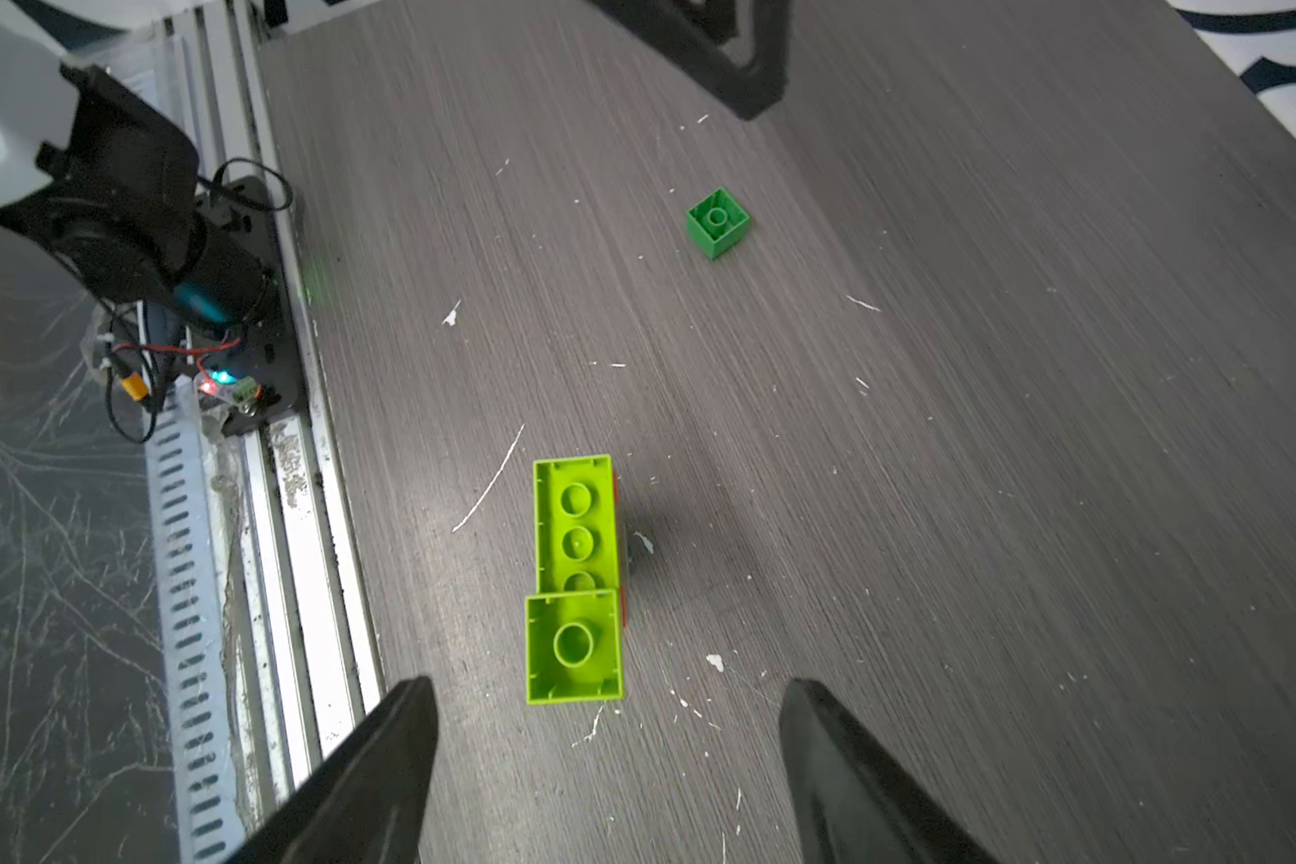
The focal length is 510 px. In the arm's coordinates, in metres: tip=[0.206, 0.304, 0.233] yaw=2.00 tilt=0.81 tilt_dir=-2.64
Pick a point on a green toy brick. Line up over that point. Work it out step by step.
Green toy brick: at (576, 657)
Spot straight below the gripper: (651, 638)
Error right in the picture: about -0.021 m
Error up in the picture: about 0.002 m
Picture right, in the arm's axes = (cos(yaw), sin(yaw)) = (cos(2.00), sin(2.00)) = (-0.416, 0.909)
Picture up, in the arm's axes = (-sin(yaw), cos(yaw)) = (-0.909, -0.416)
Move = error right * picture right + error up * picture up = -0.021 * (-0.416, 0.909) + 0.002 * (-0.909, -0.416) = (0.007, -0.020) m
Goal = tip + move = (0.206, 0.304) + (0.007, -0.020) = (0.213, 0.284) m
Distance to move = sqrt(0.007^2 + (-0.020)^2) = 0.021 m
Lined up before moving (within 0.02 m)? 0.021 >= 0.02, so no
